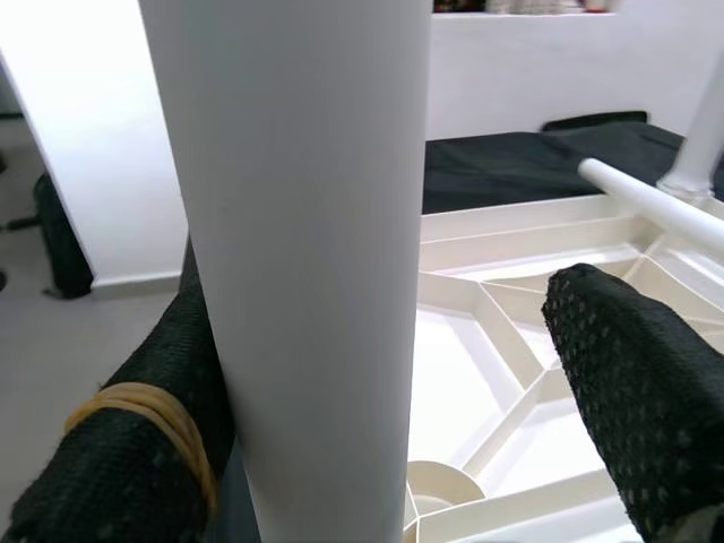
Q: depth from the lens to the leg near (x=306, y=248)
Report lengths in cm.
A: 5.8 centimeters
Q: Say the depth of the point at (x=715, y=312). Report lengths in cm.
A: 33.8 centimeters
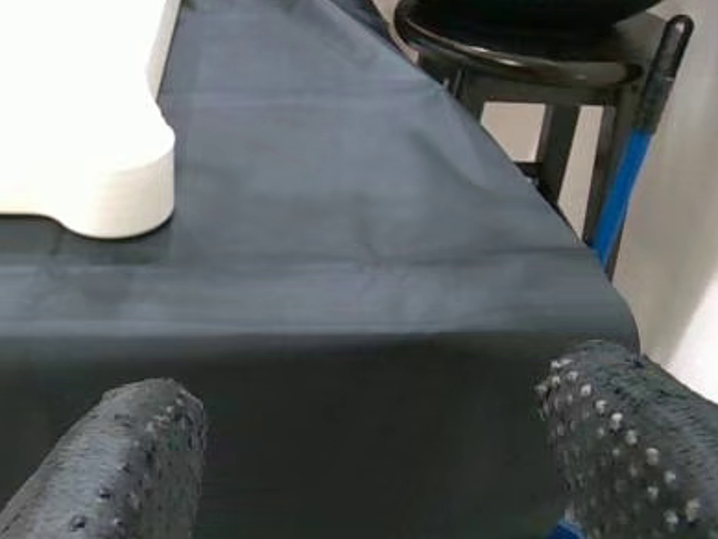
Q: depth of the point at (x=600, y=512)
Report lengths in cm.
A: 8.7 centimeters
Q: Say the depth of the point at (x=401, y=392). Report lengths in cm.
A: 30.9 centimeters
